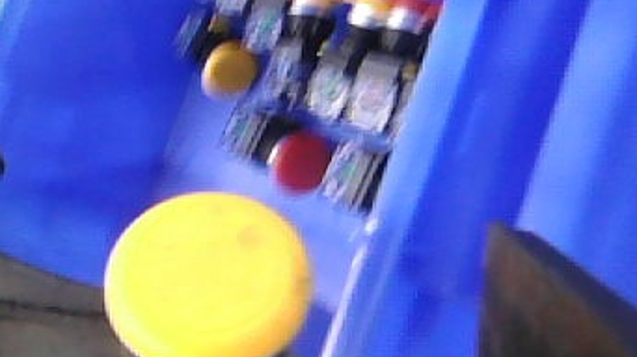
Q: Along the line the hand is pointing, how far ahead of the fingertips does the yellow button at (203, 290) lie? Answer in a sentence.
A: Only counting the approach direction, the yellow button at (203, 290) is forward of the fingertip plane by 3.9 cm.
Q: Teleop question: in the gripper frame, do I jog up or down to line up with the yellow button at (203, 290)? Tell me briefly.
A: Move down.
